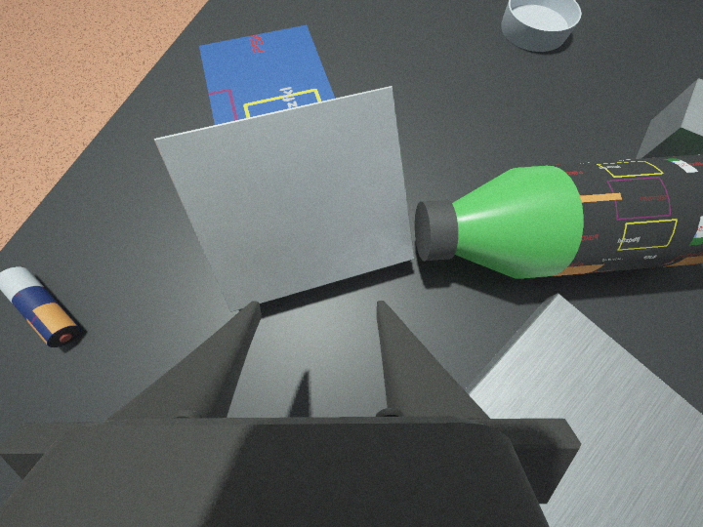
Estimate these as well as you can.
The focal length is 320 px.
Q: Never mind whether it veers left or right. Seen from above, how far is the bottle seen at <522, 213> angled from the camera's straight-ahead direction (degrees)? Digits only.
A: 84
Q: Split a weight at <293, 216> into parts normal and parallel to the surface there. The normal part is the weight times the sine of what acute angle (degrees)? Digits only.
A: 44
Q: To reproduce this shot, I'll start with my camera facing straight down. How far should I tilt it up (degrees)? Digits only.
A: 22
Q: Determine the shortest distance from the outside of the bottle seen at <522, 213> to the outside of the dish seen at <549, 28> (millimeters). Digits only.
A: 133
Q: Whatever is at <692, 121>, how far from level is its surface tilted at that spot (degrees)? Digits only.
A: 0
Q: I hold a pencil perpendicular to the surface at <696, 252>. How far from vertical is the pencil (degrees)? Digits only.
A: 71
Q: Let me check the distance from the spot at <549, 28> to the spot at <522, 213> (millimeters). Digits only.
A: 218
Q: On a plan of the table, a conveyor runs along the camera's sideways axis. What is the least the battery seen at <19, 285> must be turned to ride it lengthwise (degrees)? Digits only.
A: 40
